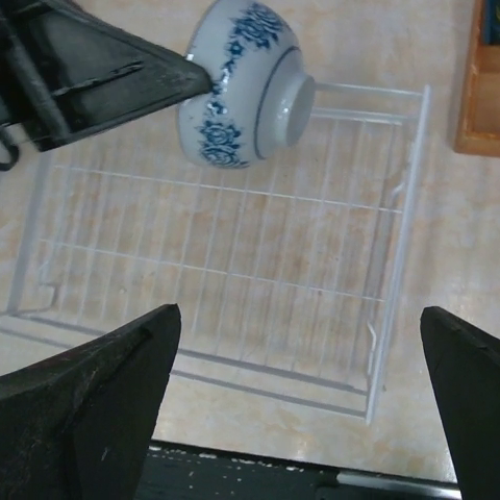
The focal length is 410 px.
> left/right distance from the fingertips to the white bowl at <255, 111>
(Unit: cm)
left: 2.8
> I'm aiming for the dish rack at <276, 254>: left or right from here?
left
> How far ahead of your fingertips is the dish rack at <276, 254>, counting only the way the gripper faces? (Unit: cm) Number only.
20.7
> How far in front of the end effector tip, along its axis, is the white bowl at <255, 111>? (Unit: cm) Number only.
13.7
